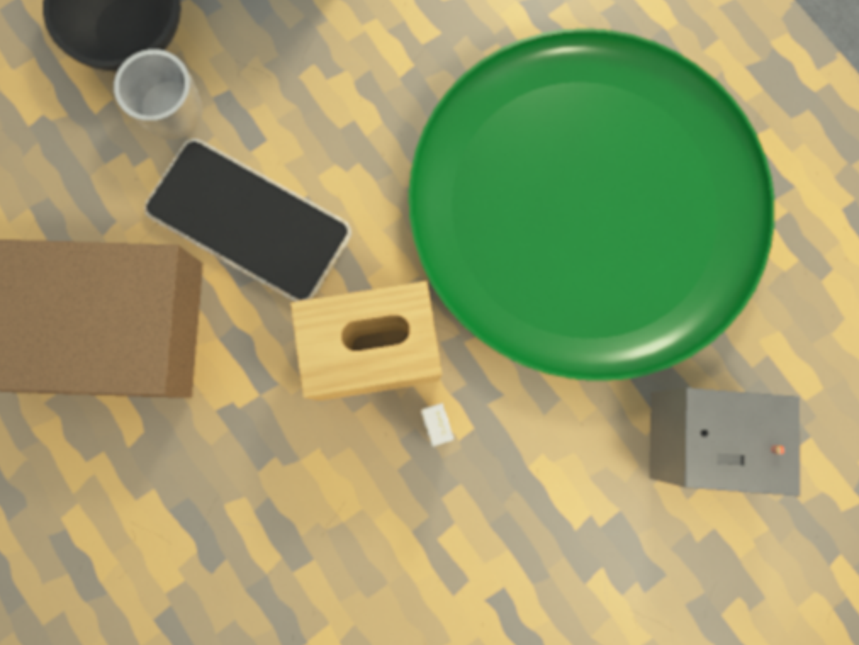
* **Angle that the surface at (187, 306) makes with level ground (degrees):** 90
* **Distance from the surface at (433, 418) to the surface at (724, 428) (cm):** 18
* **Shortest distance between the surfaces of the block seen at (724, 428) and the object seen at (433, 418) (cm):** 14
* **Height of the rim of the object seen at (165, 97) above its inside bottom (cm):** 3
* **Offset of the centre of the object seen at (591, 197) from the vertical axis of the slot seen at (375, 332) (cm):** 18
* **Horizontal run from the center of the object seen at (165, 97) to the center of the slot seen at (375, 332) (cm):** 24
